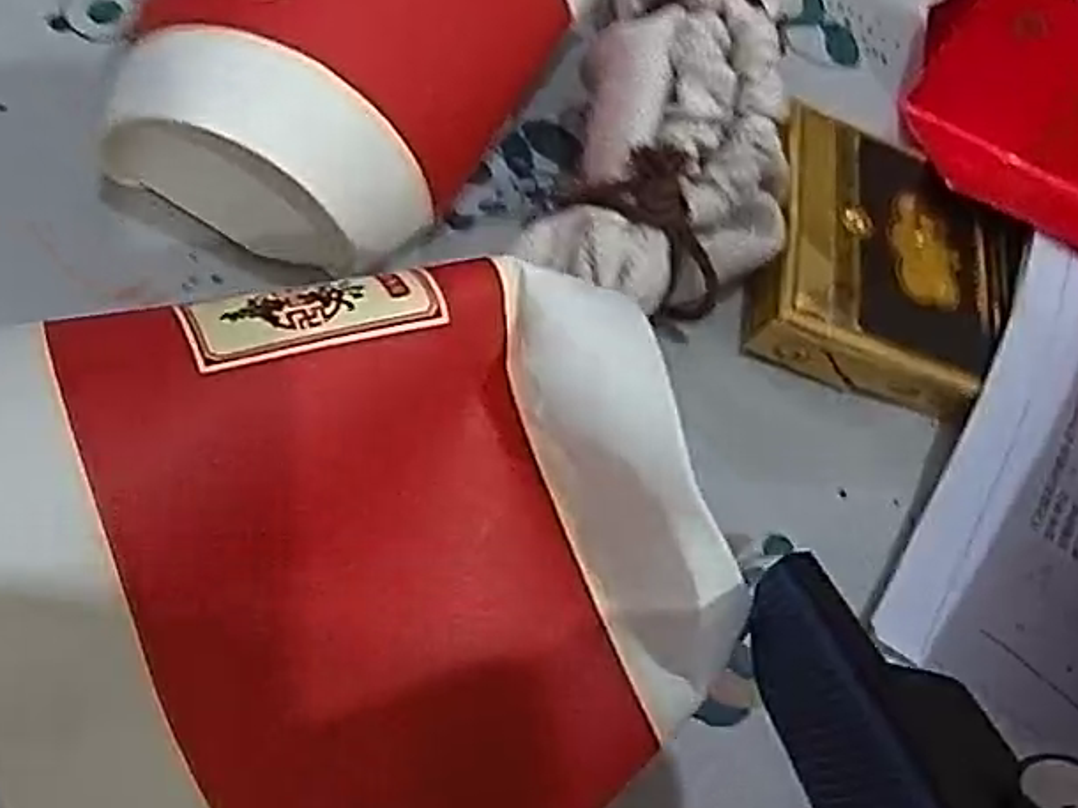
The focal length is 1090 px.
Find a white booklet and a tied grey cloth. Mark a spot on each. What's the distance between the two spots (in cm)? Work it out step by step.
White booklet: pixel (1017, 543), depth ≈ 17.9 cm
Tied grey cloth: pixel (674, 216), depth ≈ 17.2 cm
Difference across the image ≈ 9.5 cm
Depth difference = 17.9 - 17.2 = 0.7 cm
Straight-line distance = √(difference across the image² + depth difference²) = √(9.5² + 0.7²) = 9.5 cm
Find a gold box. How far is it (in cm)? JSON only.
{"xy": [889, 287], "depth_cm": 19.0}
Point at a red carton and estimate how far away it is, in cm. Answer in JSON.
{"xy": [1057, 112], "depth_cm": 21.7}
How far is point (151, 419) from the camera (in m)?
0.105
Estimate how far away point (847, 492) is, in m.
0.181
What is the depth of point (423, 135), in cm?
17.5
